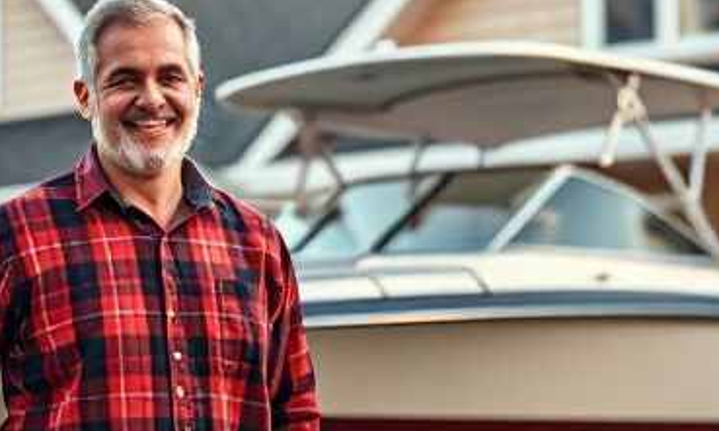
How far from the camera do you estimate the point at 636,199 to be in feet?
28.7

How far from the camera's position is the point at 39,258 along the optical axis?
357 cm

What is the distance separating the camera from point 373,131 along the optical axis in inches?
378

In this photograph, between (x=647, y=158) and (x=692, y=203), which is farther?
(x=647, y=158)

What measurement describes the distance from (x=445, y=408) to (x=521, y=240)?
1.06 metres

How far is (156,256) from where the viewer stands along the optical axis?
143 inches

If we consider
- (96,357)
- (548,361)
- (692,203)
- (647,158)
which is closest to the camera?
(96,357)

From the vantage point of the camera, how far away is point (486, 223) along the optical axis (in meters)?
8.26

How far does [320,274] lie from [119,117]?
393 centimetres

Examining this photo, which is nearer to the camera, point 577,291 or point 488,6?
point 577,291

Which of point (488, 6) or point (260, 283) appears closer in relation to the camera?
point (260, 283)

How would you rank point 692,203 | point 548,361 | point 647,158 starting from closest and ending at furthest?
point 548,361
point 692,203
point 647,158

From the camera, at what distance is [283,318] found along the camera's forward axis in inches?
152

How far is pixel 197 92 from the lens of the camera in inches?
149

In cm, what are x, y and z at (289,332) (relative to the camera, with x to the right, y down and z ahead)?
(-13, 22, 387)

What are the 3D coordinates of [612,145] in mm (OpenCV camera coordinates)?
(1072, -297, 8501)

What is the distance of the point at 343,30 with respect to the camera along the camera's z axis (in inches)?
617

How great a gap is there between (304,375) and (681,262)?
5031 mm

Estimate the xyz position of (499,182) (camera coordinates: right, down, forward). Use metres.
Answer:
(0.60, -0.14, 8.55)

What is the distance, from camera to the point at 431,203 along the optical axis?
335 inches

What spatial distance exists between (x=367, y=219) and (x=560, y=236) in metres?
0.85

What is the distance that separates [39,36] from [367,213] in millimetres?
10294

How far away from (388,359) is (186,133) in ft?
11.7
